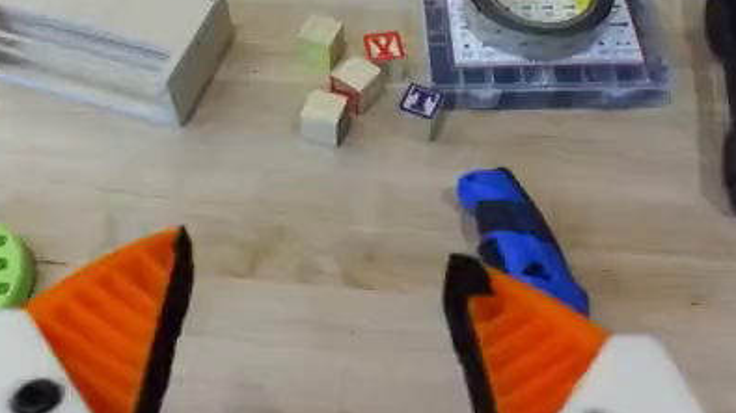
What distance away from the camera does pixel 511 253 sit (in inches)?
18.15

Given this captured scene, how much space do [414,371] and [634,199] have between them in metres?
0.216

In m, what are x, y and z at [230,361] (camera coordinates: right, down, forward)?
(-0.093, 0.104, 0.450)

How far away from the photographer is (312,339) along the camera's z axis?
1.511ft

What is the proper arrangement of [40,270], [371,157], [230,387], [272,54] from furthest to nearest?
[272,54] → [371,157] → [40,270] → [230,387]

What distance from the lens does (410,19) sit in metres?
0.617

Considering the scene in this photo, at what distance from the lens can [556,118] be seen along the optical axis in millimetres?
566

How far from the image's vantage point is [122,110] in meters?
0.550

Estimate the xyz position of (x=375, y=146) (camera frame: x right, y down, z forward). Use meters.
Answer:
(0.005, -0.048, 0.544)

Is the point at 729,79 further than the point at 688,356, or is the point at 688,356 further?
the point at 729,79

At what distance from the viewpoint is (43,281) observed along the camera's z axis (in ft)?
1.549

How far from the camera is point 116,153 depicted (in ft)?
1.743

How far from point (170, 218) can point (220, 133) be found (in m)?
0.085

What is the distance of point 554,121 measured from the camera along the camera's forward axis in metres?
0.563

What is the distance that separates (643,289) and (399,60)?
251mm

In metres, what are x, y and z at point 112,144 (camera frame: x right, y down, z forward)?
(-0.205, -0.050, 0.535)

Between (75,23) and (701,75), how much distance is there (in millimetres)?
514

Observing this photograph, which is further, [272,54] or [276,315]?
[272,54]

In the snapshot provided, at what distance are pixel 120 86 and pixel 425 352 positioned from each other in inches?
12.87

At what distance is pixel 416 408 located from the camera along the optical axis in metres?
0.441

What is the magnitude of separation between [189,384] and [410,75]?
30.9 centimetres

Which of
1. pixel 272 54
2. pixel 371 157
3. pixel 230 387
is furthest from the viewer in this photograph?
pixel 272 54

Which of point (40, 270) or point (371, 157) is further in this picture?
point (371, 157)
